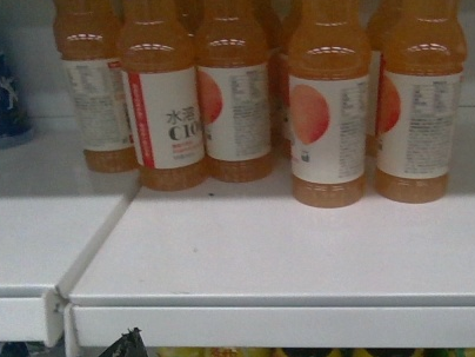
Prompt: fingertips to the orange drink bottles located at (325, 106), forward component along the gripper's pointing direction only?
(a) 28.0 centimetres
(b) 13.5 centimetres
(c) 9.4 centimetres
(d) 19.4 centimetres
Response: (a) 28.0 centimetres

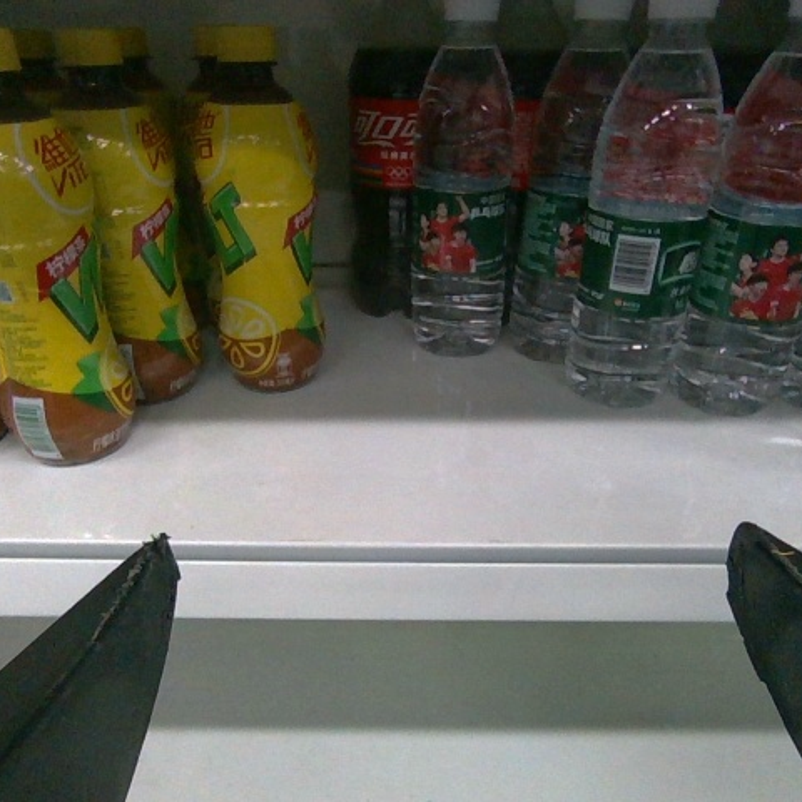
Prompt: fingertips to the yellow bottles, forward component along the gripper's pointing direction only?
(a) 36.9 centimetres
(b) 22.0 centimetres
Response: (b) 22.0 centimetres

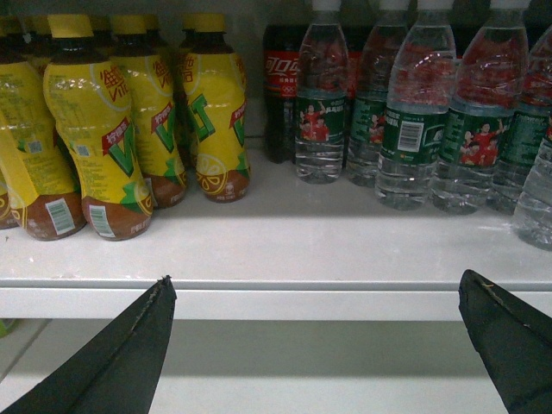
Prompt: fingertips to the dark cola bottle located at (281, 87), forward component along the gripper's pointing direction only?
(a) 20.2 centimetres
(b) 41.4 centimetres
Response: (b) 41.4 centimetres

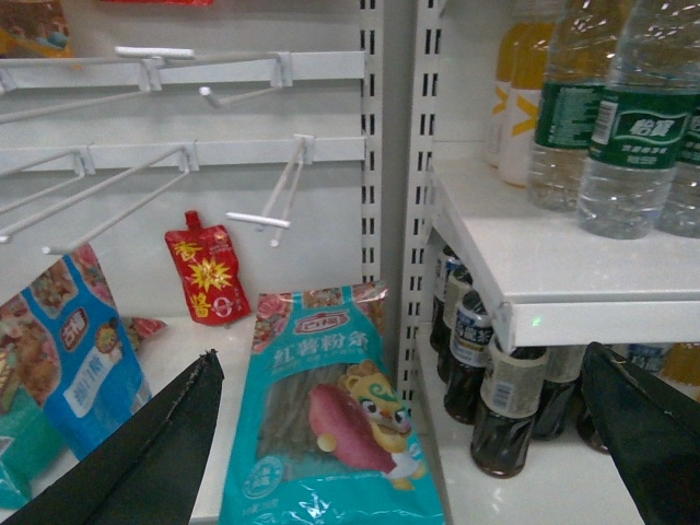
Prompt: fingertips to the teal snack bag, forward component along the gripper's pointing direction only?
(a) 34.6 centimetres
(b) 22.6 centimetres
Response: (b) 22.6 centimetres

